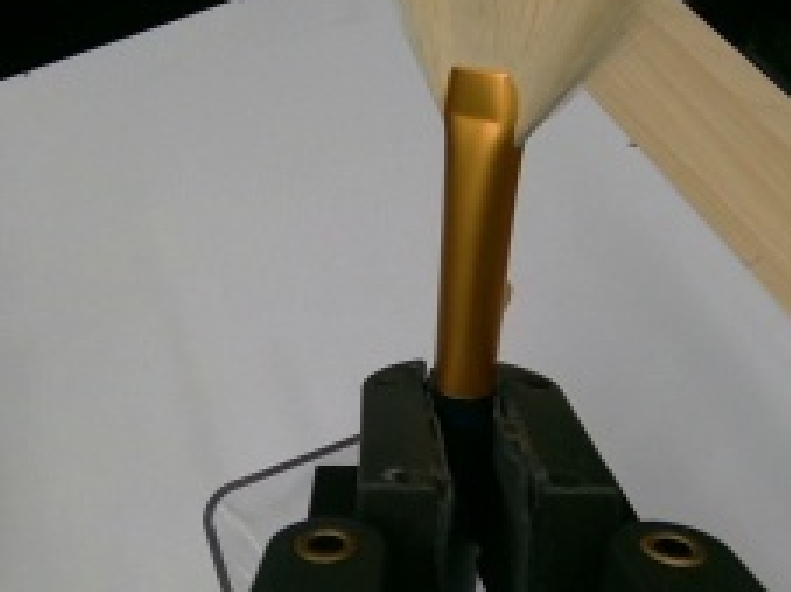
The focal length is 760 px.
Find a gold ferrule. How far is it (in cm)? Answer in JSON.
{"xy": [484, 148], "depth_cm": 8.1}
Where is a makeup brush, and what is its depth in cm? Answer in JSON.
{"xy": [516, 8], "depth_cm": 7.8}
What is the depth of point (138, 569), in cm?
26.2
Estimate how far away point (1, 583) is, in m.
0.264
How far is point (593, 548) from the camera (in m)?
0.073
